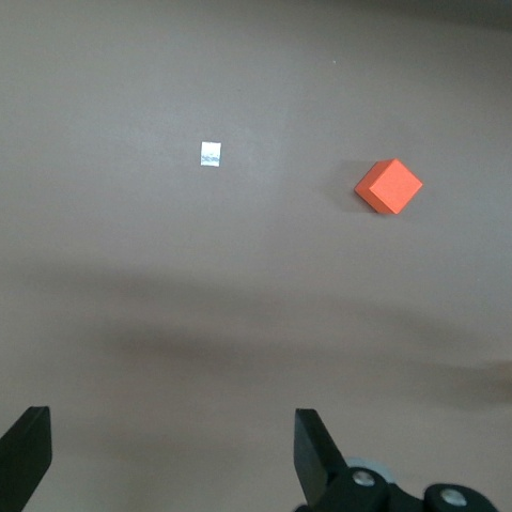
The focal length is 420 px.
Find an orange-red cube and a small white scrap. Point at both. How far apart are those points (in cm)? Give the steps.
Orange-red cube: pixel (390, 186), depth ≈ 50.1 cm
Small white scrap: pixel (210, 149), depth ≈ 53.4 cm
Offset in the image plane ≈ 22.5 cm
Depth offset = 53.4 − 50.1 = 3.3 cm
Distance = √(offset in the image plane² + depth offset²) = √(22.5² + 3.3²) = 22.7 cm
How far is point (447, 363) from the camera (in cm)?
59.1
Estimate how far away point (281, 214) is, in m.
0.551
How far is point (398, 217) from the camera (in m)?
0.558
